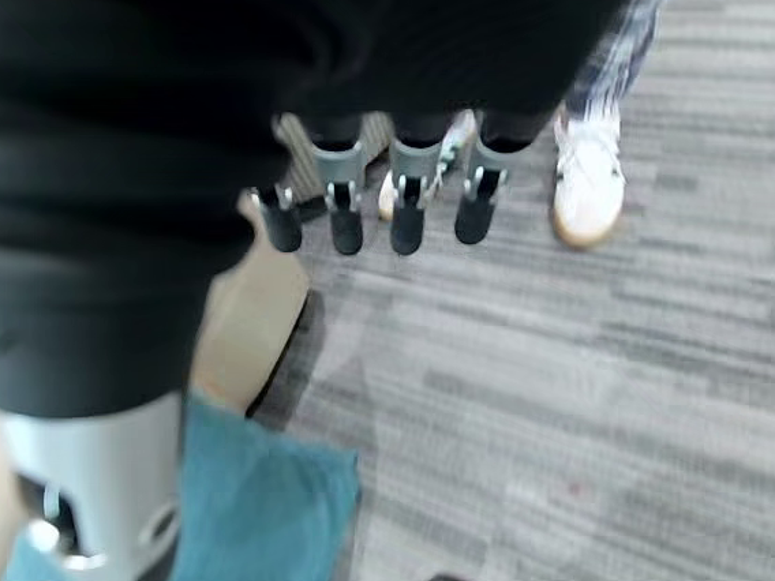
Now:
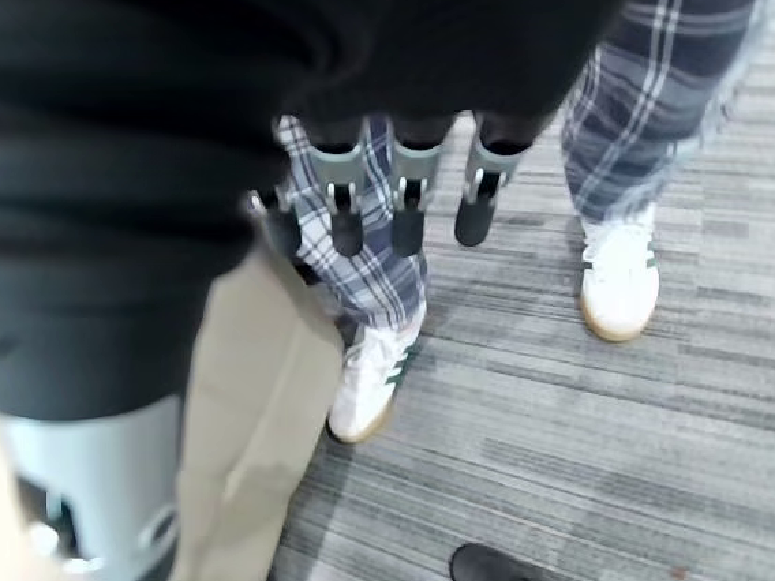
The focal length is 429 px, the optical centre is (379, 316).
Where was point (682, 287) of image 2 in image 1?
[626, 236]
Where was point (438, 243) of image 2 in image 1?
hidden
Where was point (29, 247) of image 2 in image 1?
on the gripper
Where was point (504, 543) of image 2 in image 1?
[430, 458]
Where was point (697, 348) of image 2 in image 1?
[629, 293]
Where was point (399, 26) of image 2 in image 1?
on the gripper
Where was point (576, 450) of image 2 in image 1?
[503, 381]
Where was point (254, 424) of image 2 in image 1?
[204, 334]
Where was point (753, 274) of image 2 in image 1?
[694, 227]
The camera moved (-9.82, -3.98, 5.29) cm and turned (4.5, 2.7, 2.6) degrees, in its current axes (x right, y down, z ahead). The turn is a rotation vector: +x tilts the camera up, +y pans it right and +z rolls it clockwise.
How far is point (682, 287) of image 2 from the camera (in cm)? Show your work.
Match in image 1: (626, 236)
Lens distortion: small
Corrected for the turn = (626, 236) rotated by (-4.5, -2.7, -2.6) degrees = (594, 262)
Shift in x = 594 - 682 = -88 px
Pixels from centre = 594 - 379 = 215 px
Depth = (focal length · move right - pixels from centre · move ahead) / shift = (429 · (-9.82) - 215 · 5.29) / (-88) = (-4212.78 - 1137.35) / (-88) = -5350.13 / (-88) = 60.8 cm
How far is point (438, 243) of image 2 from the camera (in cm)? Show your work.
Match in image 1: hidden, so can't triangulate
Estimated depth ≈ 73.3 cm
